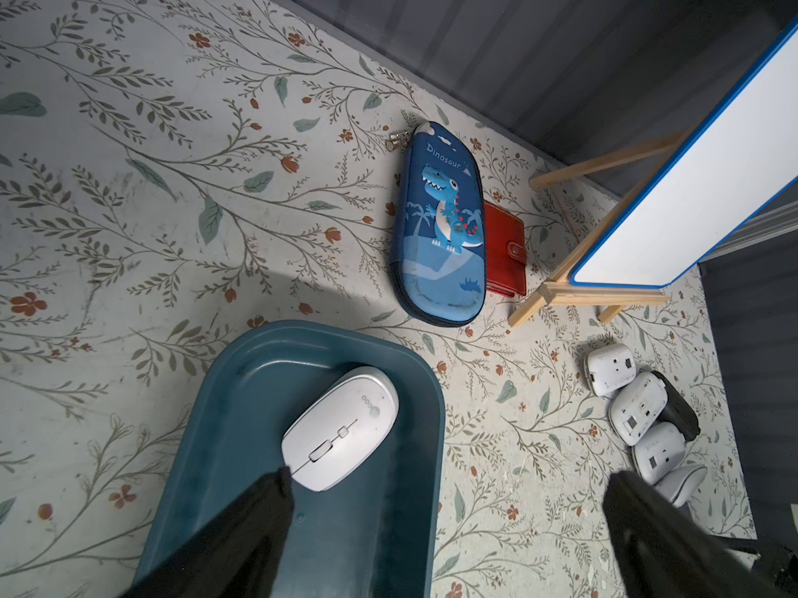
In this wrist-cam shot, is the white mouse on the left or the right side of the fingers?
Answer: It's left for the white mouse.
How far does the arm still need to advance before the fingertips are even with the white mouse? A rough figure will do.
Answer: 12 cm more.
